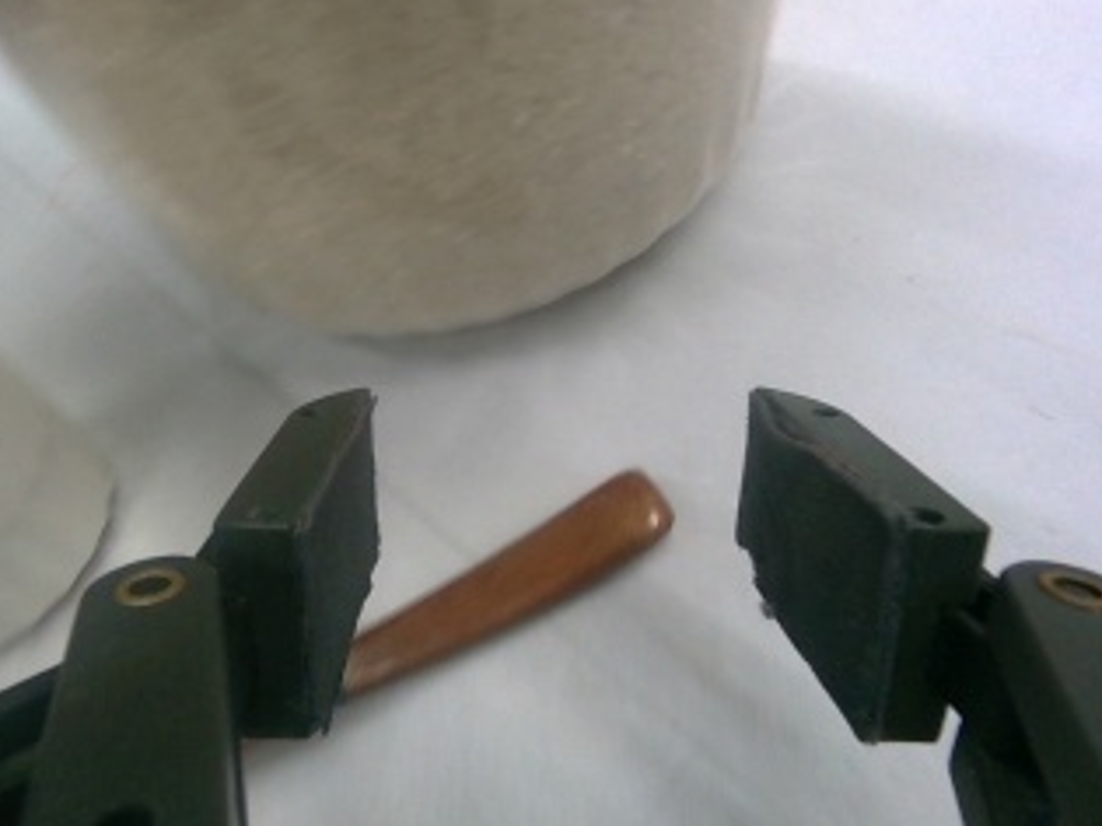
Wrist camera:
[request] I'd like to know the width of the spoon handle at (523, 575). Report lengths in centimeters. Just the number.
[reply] 1.3
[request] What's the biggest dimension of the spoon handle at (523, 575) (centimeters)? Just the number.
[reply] 7.2
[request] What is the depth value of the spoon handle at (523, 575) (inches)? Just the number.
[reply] 5.8
